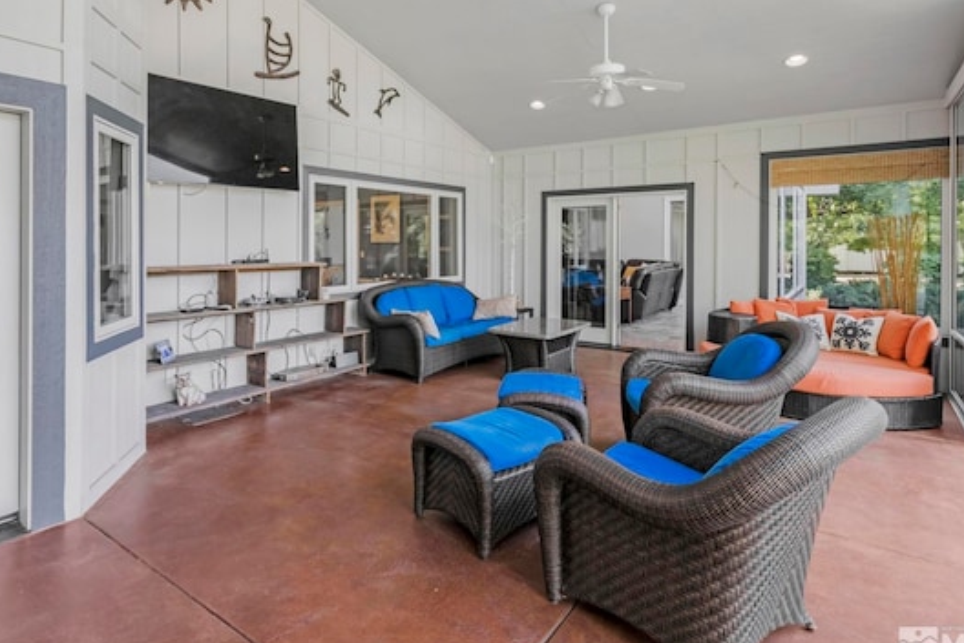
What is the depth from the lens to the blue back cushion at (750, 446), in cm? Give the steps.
Edges: (704, 475), (797, 421)
True size parallel to the image plane ≈ 36.0 cm
Apparent size = √((797 − 704)² + (475 − 421)²) = 108 px
Focal length ≈ 570 px
Distance from the camera = focal length × true size / apparent size = 570 × 36.0 / 108 = 190.0 cm
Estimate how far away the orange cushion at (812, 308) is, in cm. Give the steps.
Edges: (795, 309), (828, 302)
True size parallel to the image plane ≈ 34.3 cm
Apparent size = √((828 − 795)² + (309 − 302)²) = 34 px
Distance from the camera = focal length × true size / apparent size = 570 × 34.3 / 34 = 575.0 cm
